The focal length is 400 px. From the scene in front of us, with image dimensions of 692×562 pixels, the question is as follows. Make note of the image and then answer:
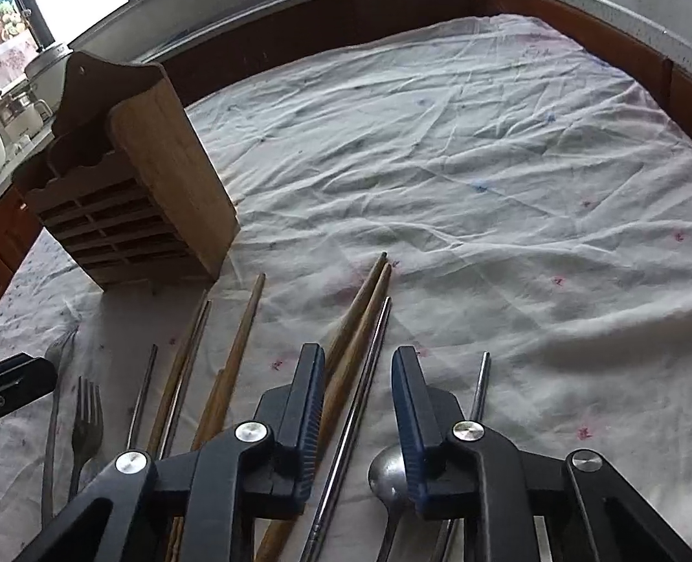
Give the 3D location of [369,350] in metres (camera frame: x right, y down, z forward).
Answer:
(0.011, 0.034, 0.190)

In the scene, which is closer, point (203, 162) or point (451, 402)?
point (451, 402)

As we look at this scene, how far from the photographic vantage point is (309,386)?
99 millimetres

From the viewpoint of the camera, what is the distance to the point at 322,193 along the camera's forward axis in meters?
0.285

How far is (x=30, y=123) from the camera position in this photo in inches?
43.62

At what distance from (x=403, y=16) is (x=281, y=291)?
3.581 ft

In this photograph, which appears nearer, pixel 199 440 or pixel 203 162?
pixel 199 440

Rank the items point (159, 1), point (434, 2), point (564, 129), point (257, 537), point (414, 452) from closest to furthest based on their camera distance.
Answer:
point (414, 452), point (257, 537), point (564, 129), point (434, 2), point (159, 1)

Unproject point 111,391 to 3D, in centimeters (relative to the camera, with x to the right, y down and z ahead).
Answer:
(-15.4, 7.5, 22.4)

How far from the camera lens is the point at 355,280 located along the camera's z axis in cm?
22.1

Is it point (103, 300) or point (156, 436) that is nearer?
point (156, 436)

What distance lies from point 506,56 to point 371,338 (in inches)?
13.61

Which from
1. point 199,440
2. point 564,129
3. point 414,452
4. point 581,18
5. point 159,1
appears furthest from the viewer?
point 159,1

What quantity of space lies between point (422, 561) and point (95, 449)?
19.7cm

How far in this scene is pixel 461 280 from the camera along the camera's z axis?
19.7 centimetres

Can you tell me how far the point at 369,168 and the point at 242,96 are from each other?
289 millimetres

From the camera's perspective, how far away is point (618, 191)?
19.6cm

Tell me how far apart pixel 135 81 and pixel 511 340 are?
267 millimetres

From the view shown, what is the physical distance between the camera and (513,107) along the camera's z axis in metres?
0.285

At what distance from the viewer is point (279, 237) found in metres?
0.269

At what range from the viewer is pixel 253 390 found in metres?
0.196

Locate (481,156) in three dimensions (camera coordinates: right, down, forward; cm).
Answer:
(9.4, -8.6, 25.6)

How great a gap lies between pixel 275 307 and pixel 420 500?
17.0 centimetres
